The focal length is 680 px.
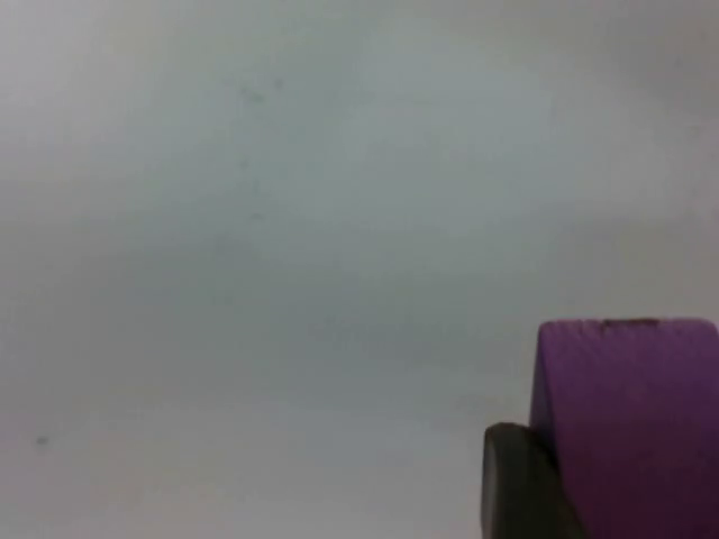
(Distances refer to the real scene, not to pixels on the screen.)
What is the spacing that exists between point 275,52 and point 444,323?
0.299 ft

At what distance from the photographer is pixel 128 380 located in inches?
7.50

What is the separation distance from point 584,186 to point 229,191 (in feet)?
0.321

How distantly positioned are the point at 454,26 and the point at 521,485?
0.113 metres

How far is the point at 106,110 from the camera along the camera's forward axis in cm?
15.6

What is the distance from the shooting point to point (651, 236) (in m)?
0.205

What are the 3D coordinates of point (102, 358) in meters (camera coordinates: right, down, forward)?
(-0.069, 0.019, 0.186)

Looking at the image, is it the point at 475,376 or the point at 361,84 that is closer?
the point at 361,84

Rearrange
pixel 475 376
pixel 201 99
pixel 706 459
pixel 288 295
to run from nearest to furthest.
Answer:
pixel 706 459 < pixel 201 99 < pixel 288 295 < pixel 475 376

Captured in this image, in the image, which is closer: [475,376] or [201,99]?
[201,99]

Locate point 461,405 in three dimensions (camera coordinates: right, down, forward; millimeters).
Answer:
(33, 38, 220)

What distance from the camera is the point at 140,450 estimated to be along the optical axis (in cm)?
20.2

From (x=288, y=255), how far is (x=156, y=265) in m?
0.034

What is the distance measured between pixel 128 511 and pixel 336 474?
0.211ft

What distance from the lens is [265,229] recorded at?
17.8 cm

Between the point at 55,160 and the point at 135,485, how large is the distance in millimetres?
101

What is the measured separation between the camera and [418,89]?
16.9cm

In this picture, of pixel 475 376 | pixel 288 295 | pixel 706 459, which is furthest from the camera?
pixel 475 376

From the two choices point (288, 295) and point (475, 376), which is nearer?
point (288, 295)

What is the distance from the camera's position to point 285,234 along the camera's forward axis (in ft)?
0.591

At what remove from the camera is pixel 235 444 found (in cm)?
20.8

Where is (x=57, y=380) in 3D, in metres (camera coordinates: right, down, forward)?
(-0.081, 0.025, 0.186)

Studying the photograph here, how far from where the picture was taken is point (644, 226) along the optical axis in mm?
203
